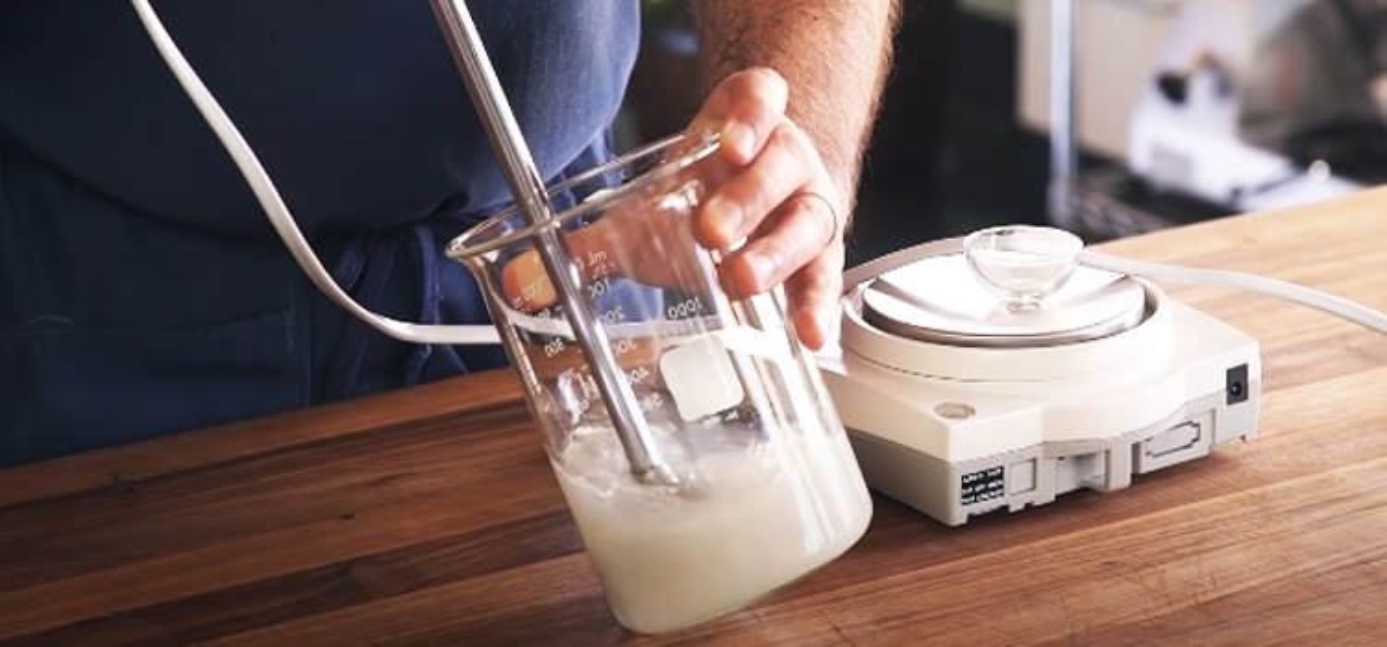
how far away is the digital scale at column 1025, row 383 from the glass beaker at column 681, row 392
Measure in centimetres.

Close to 19.9 centimetres.

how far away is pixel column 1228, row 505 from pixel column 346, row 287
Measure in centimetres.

Close to 51.1 centimetres.

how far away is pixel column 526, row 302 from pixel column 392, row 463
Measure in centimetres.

Close to 27.2 centimetres.

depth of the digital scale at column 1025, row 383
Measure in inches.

Approximately 43.5 inches.

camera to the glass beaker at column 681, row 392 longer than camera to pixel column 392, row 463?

no

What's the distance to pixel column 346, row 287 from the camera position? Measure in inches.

That's 53.5 inches.

